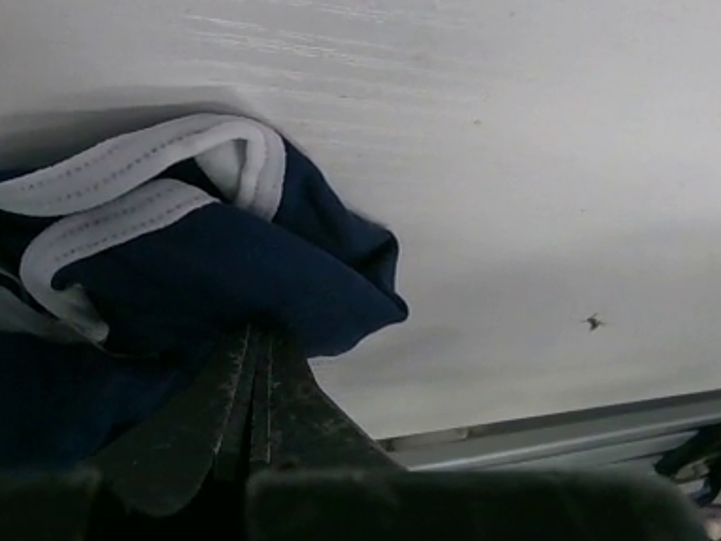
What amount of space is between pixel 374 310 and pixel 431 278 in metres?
0.044

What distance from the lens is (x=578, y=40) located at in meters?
0.146

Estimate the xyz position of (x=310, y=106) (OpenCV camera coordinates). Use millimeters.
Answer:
(-9, -30, 135)

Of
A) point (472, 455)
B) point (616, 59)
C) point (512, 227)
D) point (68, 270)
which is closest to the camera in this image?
point (68, 270)

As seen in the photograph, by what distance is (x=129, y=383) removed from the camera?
14.3 centimetres

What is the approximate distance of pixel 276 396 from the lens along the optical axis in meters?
0.100

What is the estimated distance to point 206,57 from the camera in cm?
11.8

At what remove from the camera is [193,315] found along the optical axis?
0.140 metres

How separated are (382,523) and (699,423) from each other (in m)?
0.421

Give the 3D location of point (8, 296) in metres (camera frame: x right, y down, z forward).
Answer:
(-0.065, 0.005, 0.131)

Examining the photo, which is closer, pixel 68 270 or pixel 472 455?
pixel 68 270

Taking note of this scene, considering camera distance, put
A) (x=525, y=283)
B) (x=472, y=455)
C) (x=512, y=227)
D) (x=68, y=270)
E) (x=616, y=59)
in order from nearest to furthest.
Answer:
(x=68, y=270) → (x=616, y=59) → (x=512, y=227) → (x=525, y=283) → (x=472, y=455)

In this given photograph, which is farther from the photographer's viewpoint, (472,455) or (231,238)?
(472,455)

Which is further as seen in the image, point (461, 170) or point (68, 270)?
point (461, 170)

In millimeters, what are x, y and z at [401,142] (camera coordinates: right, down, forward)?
(8, -26, 152)

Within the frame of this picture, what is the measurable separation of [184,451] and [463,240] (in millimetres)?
122

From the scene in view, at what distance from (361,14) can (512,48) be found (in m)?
0.034

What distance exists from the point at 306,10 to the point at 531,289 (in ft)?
0.429

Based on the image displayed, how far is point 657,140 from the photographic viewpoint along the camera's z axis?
0.605 ft

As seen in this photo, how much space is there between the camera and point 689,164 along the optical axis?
0.199 m

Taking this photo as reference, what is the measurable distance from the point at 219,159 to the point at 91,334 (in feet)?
0.142

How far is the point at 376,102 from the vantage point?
14.0 cm

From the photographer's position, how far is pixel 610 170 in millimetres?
188
